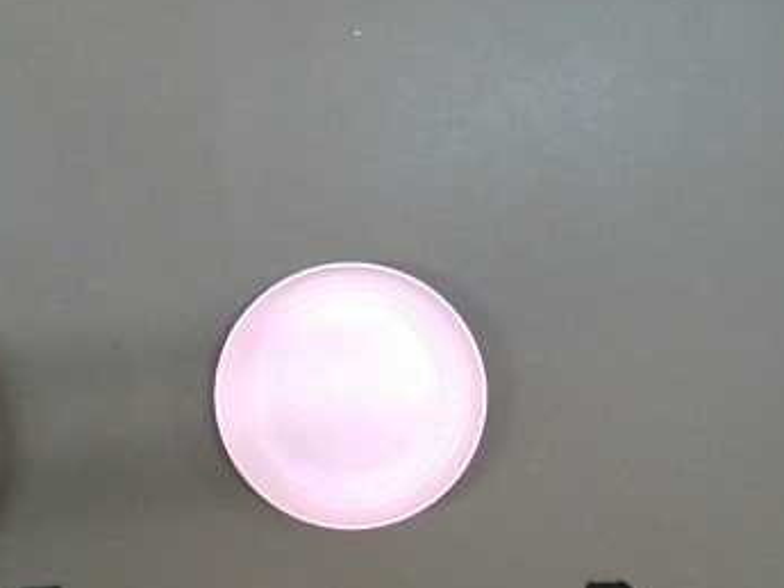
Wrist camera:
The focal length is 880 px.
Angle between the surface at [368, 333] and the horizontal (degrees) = 1 degree
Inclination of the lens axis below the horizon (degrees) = 84 degrees
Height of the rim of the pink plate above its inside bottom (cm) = 1.4 cm
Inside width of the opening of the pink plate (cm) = 18.1 cm
